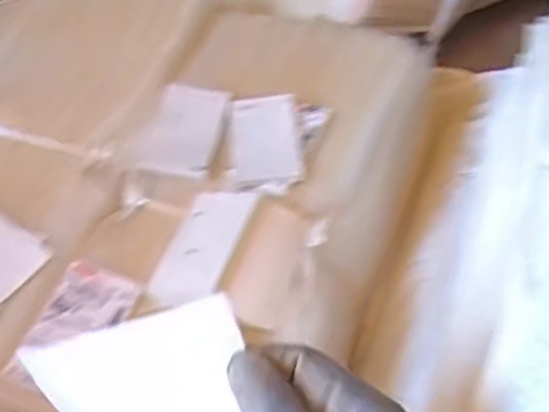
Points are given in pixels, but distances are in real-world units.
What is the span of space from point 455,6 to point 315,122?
421 millimetres

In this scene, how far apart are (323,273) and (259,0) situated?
0.50 metres

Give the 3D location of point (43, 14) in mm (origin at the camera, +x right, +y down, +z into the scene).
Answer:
(-315, -260, 934)

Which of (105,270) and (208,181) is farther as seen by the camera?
(208,181)

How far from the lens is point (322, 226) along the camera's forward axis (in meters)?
0.71

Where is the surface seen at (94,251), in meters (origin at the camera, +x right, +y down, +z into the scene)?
(-0.180, 0.045, 0.689)

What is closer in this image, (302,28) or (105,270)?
(105,270)

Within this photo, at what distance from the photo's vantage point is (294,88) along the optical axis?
83.2 cm

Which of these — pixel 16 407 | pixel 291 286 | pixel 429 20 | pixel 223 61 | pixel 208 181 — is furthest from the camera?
pixel 429 20

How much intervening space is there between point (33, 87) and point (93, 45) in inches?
3.73

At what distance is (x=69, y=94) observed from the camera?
833 millimetres

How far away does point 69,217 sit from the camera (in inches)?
28.70

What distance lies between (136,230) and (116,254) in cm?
3.5

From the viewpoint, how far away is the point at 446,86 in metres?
0.95

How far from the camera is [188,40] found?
88.1 cm

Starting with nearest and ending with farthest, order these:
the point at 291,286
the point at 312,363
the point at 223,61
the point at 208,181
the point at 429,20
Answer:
the point at 312,363, the point at 291,286, the point at 208,181, the point at 223,61, the point at 429,20

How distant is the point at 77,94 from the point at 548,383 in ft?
2.21

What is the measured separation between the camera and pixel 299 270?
2.223 feet

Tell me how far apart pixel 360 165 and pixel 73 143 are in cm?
32.8

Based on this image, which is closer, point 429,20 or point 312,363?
point 312,363

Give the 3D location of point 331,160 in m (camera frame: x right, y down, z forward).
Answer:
(0.063, -0.050, 0.768)

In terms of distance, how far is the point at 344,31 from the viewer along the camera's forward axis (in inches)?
36.02

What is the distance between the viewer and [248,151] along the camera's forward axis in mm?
778
